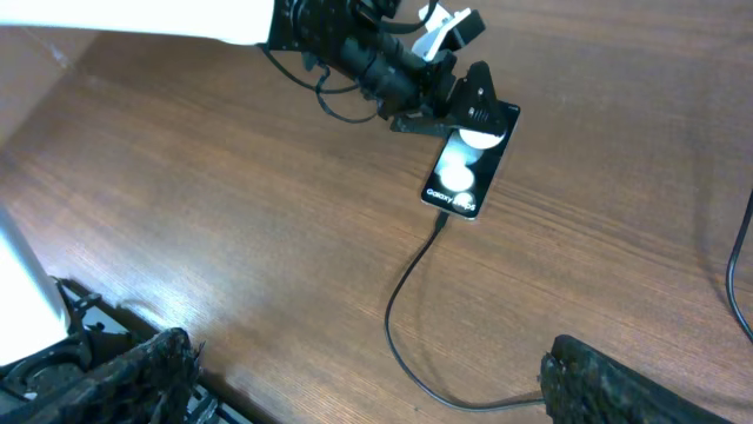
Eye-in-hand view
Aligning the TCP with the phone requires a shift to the right.
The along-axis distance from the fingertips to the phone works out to 36.3 centimetres.
